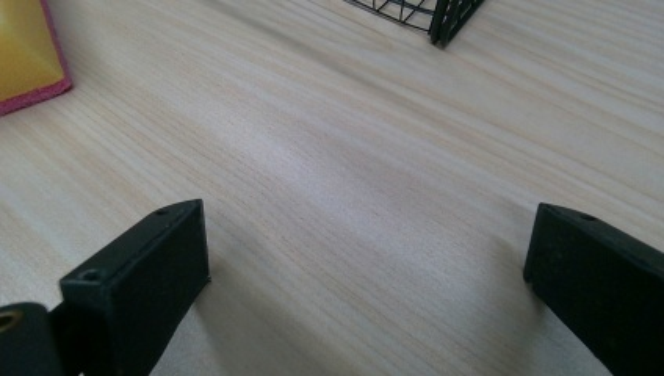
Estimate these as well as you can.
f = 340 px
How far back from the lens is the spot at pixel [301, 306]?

9.3 cm

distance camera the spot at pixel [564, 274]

7.2 cm

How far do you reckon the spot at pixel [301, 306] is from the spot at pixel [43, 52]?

12.6 cm

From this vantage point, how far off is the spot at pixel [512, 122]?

12.1 cm

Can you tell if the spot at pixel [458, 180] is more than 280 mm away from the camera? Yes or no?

no

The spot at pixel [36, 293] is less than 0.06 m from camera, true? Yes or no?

no

